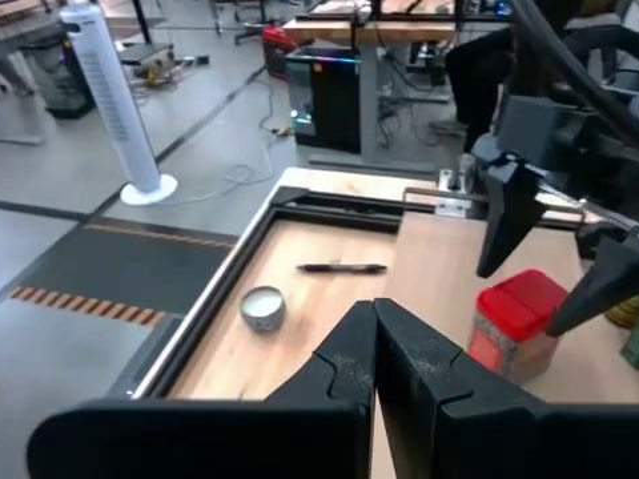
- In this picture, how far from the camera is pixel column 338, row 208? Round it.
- 0.8 m, roughly.
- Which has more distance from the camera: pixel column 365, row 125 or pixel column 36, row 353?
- Pixel column 365, row 125 is the more distant one.
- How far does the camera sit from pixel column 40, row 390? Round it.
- Roughly 1.5 m from the viewpoint.
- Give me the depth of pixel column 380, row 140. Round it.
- Pixel column 380, row 140 sits about 2.7 m away.
